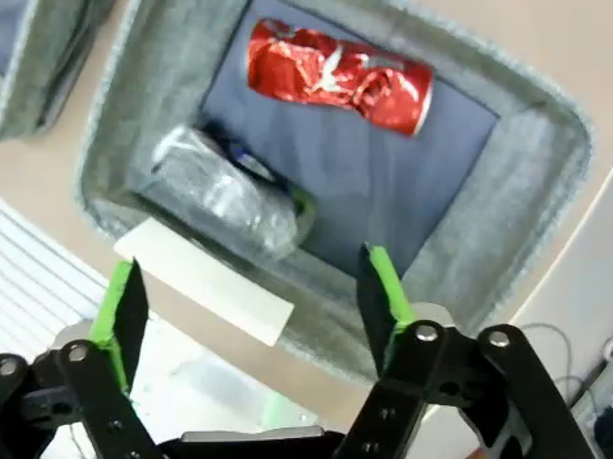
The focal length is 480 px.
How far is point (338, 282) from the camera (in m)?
0.363
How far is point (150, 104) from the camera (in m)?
0.354
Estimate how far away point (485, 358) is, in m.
0.091
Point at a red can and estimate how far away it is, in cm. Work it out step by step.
Pixel: (340, 79)
Edges: (247, 51), (429, 101)
Size in the image = sqrt((429 - 247)^2 + (101 - 51)^2) = 189 px
Physical size: about 11.8 cm
Depth = focal length * physical size / size in the image = 480 * 11.8 / 189 = 30.0 cm
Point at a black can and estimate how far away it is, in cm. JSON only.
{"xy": [243, 156], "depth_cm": 36.5}
